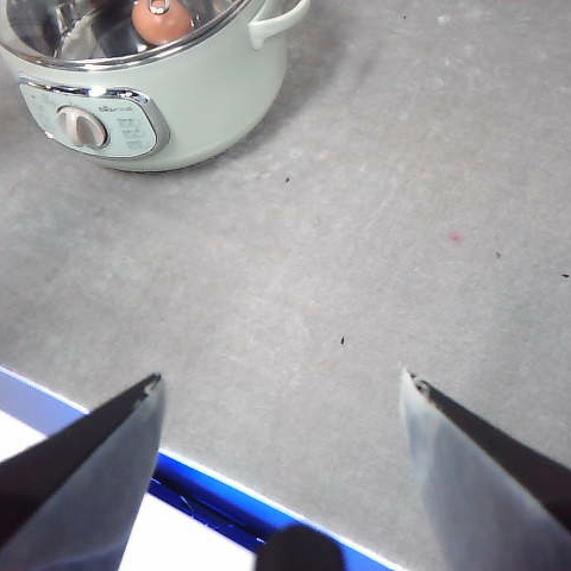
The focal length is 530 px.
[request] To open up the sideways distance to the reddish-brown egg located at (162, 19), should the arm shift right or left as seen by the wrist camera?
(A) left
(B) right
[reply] (B) right
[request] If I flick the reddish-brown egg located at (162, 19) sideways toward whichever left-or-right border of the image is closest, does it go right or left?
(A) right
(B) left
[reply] (B) left
